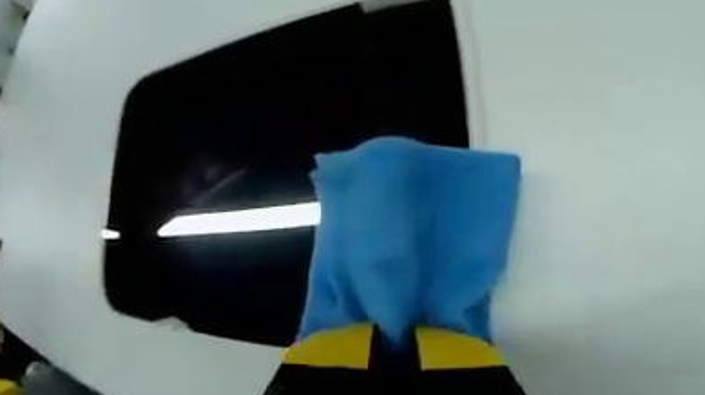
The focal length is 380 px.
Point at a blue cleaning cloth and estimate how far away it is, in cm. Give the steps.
Location: (412, 245)
Edges: (402, 337), (418, 144)
Size in the image = √((418 - 402)² + (337 - 144)²) = 194 px
True size ≈ 5.9 cm
Distance from the camera = focal length · true size / size in the image = 380 · 5.9 / 194 = 11.6 cm
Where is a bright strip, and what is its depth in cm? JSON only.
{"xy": [290, 214], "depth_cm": 16.0}
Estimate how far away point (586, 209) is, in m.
0.125
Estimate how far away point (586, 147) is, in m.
0.131
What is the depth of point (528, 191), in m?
0.134
